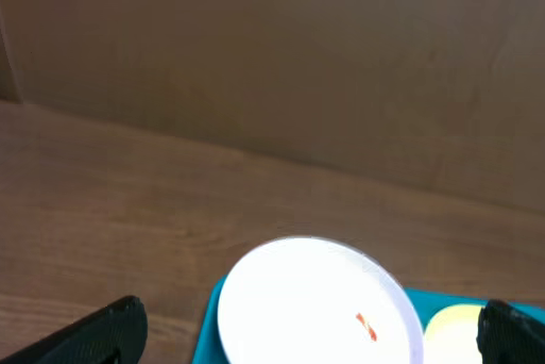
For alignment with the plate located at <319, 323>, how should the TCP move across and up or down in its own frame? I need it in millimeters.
Shift 6 mm to the right and 175 mm down.
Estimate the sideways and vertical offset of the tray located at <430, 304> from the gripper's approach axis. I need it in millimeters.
In gripper coordinates, pointing the fingers straight at the tray located at <430, 304> calls for a shift of 130 mm to the right and 205 mm down.
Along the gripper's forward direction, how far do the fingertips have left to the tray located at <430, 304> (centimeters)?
21.5 cm from the fingertips.
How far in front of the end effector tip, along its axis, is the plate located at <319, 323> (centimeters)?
16.2 cm forward.
